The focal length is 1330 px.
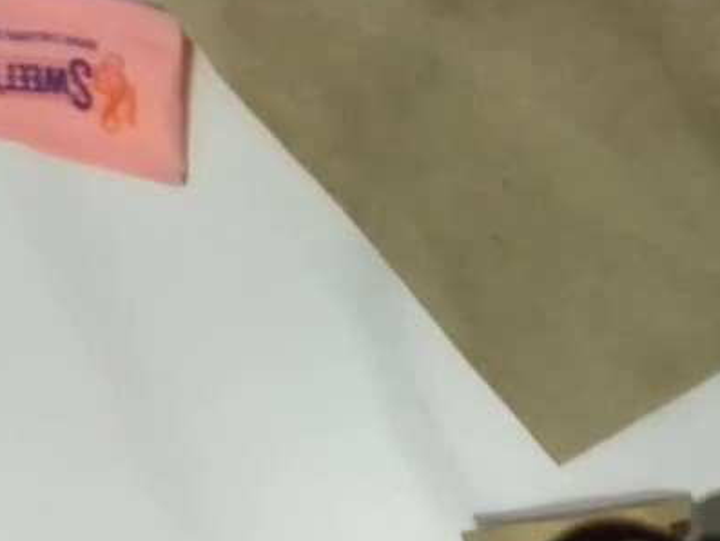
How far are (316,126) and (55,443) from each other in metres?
0.099

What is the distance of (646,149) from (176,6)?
84 mm

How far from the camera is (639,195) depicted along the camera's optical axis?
0.224 m

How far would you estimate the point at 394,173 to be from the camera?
238 mm

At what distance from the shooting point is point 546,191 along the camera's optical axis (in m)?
0.230

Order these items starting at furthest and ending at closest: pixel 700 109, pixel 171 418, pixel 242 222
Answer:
pixel 171 418 > pixel 242 222 > pixel 700 109

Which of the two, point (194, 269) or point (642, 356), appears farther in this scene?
point (194, 269)

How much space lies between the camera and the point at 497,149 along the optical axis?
23.0 cm

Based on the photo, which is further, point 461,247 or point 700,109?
point 461,247

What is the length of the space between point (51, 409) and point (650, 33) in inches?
5.91

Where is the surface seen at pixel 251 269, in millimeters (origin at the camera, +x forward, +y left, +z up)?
(262, 20, 0)

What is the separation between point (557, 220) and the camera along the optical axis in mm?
231

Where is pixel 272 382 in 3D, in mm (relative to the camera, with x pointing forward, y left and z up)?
(270, 16, -22)

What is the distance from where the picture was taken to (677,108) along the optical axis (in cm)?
21.6

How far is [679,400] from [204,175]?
0.097 metres

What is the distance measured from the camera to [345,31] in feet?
0.756

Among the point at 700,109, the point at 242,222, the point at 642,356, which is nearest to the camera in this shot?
the point at 700,109

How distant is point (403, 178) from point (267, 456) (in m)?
0.071

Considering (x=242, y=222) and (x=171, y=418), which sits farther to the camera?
(x=171, y=418)

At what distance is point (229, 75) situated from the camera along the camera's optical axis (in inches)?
9.50

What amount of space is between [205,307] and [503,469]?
0.065 meters

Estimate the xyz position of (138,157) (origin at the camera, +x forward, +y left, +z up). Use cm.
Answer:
(25.9, 3.9, 2.1)

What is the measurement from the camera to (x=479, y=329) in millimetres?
245
